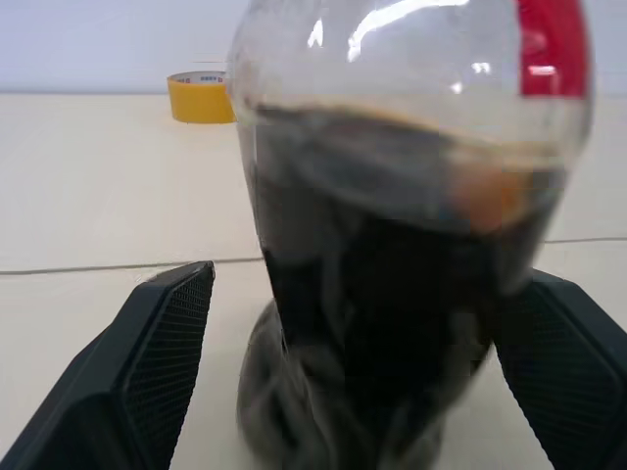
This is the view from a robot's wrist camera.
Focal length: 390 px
3D distance between the surface at (x=554, y=325) and the surface at (x=41, y=409) = 3.5 inches.
camera depth of the surface at (x=187, y=280) = 3.3 inches.
sensor-to-surface at (x=161, y=279) distance = 3.3 inches.
additional distance the surface at (x=189, y=91) beyond the surface at (x=173, y=427) = 11.3 inches.
the surface at (x=197, y=362) depth from viewpoint = 3.4 inches.
